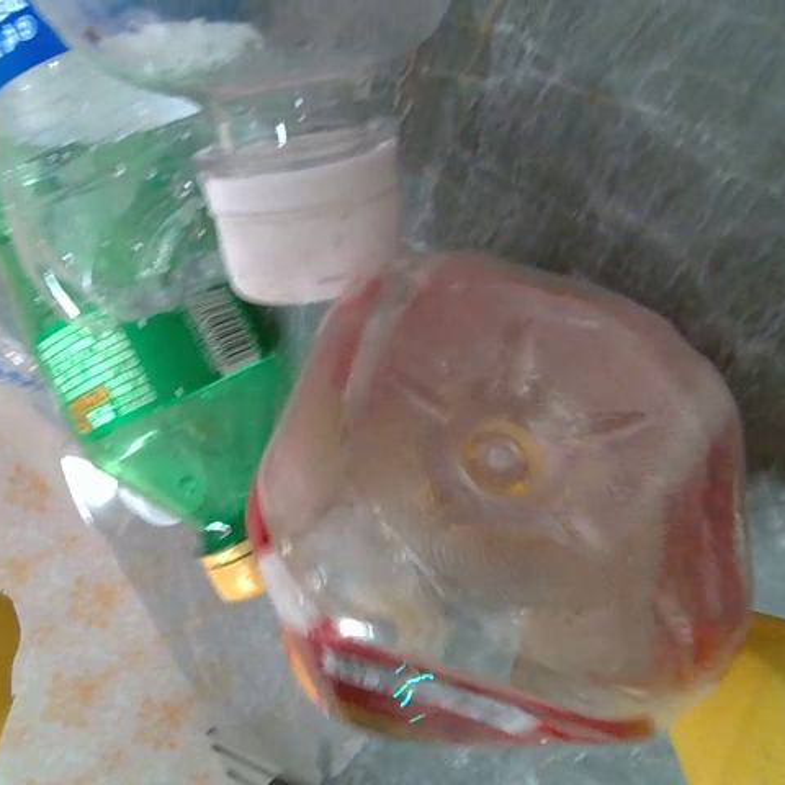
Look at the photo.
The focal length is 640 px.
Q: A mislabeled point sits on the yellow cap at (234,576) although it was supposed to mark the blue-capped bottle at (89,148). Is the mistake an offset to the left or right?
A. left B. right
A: B. right
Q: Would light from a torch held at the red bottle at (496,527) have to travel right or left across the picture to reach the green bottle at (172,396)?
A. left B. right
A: A. left
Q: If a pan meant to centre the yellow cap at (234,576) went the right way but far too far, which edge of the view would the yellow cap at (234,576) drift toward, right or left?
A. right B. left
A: A. right
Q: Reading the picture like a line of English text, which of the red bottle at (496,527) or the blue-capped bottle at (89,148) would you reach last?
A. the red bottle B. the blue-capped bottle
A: A. the red bottle
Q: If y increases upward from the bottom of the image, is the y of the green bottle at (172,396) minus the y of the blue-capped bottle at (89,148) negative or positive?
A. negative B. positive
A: A. negative
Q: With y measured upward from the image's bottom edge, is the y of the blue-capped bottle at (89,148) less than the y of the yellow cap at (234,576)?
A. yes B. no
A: B. no
